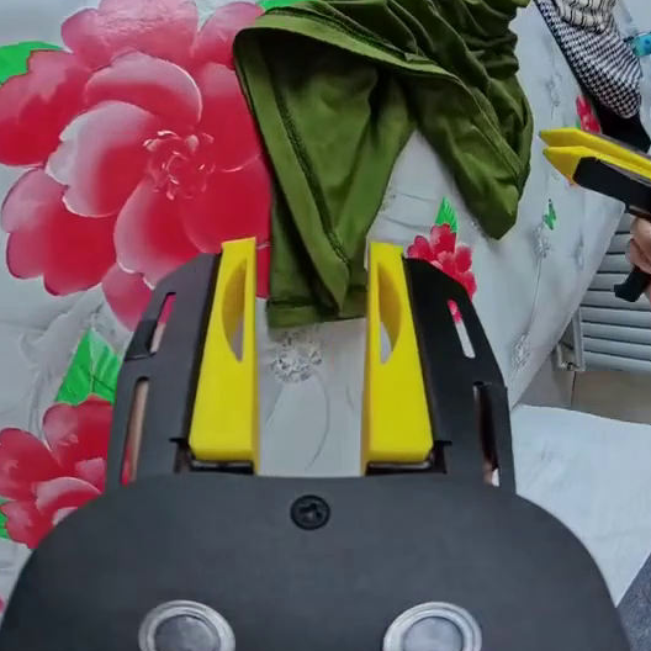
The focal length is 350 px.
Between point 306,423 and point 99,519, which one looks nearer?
point 99,519

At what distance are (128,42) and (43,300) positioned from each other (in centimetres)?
14.8

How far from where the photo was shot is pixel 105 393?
0.534 ft

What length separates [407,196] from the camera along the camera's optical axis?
0.235 meters

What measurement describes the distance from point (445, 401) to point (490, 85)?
31.7 centimetres

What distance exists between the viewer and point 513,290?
12.44 inches

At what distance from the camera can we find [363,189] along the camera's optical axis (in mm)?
201

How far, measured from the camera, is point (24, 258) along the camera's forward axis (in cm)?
13.0

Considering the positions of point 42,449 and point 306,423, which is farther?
point 306,423

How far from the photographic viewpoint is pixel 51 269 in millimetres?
138

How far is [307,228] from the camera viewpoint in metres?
0.183

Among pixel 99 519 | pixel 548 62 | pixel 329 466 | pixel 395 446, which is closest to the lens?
pixel 99 519

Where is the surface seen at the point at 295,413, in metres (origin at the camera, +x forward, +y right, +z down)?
(0.218, -0.019, 0.056)

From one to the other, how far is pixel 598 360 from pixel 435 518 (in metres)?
2.430

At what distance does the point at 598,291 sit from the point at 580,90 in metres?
1.653

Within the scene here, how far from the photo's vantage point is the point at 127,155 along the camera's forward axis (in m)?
0.145

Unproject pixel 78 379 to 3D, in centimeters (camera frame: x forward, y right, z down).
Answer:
(15.5, -12.7, 3.4)
